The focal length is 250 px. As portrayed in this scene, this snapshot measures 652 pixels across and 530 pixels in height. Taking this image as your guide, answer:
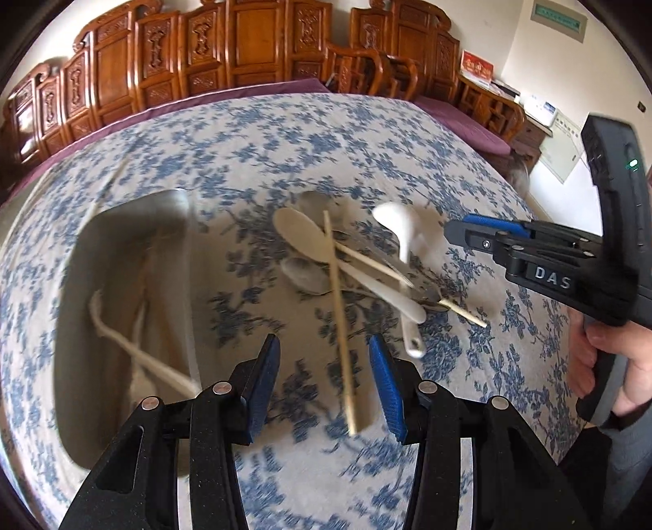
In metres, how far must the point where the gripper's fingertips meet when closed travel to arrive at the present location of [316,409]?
0.056

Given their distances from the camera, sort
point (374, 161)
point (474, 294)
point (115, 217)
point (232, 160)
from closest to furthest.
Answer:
point (115, 217) → point (474, 294) → point (232, 160) → point (374, 161)

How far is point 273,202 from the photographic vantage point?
0.251 metres

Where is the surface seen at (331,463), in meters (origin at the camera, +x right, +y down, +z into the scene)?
(0.003, 0.120, 0.130)

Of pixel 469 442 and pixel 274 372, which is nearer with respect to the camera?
pixel 274 372

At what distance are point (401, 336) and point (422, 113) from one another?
0.607 meters

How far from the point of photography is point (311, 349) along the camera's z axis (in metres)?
0.173

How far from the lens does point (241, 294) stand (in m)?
0.189

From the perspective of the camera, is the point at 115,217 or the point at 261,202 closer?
the point at 115,217

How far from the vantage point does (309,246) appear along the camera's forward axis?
0.212 m

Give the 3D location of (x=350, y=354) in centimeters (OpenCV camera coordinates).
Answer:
(1.8, 5.5, 17.4)

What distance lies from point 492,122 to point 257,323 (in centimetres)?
145.2

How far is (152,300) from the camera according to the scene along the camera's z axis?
0.172m

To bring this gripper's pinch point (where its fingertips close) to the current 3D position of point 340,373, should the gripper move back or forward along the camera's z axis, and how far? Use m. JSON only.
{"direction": "forward", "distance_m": 0.035}

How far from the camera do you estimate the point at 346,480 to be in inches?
4.86

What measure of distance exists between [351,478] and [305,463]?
0.107ft

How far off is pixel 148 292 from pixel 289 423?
15.5 centimetres

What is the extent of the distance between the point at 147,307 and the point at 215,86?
1.137 meters

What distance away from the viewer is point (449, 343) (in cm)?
18.5

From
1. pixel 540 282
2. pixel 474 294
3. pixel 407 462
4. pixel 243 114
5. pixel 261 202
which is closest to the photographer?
pixel 540 282

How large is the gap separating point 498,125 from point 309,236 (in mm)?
1341

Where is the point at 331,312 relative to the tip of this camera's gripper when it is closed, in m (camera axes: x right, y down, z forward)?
(0.004, -0.008, 0.061)

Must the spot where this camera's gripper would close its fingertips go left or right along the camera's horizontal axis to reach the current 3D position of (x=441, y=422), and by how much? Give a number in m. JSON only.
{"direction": "right", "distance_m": 0.034}

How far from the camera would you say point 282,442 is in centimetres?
13.5

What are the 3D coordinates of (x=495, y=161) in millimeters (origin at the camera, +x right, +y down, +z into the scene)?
(763, -523, 848)

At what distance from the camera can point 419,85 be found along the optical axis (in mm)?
573

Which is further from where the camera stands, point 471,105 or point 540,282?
point 471,105
